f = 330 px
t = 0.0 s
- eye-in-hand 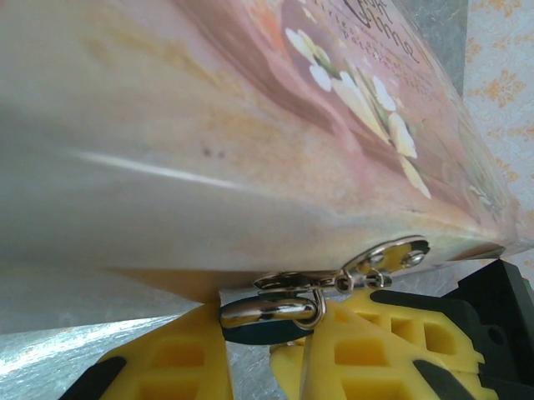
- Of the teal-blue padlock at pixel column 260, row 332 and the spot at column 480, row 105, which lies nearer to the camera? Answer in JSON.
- {"estimate": "teal-blue padlock at pixel column 260, row 332"}
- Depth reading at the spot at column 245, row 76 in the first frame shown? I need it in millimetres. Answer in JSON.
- {"estimate_mm": 56}
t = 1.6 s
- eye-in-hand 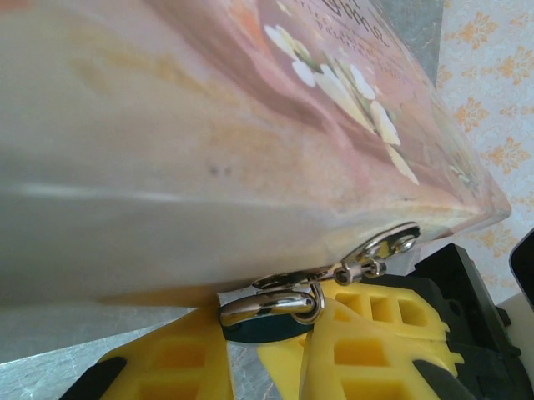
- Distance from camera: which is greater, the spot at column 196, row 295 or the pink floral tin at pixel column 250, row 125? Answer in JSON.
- {"estimate": "spot at column 196, row 295"}
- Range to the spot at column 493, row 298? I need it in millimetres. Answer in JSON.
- {"estimate_mm": 555}
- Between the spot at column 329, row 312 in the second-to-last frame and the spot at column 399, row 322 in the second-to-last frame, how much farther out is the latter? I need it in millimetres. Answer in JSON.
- {"estimate_mm": 36}
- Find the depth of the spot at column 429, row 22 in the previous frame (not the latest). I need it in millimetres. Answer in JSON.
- {"estimate_mm": 405}
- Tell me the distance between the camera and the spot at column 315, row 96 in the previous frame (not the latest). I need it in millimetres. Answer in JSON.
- {"estimate_mm": 68}
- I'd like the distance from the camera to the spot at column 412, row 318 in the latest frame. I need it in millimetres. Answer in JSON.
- {"estimate_mm": 124}
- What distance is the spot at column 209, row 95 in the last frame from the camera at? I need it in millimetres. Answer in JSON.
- {"estimate_mm": 47}
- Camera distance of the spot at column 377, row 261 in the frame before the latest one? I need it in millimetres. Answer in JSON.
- {"estimate_mm": 77}
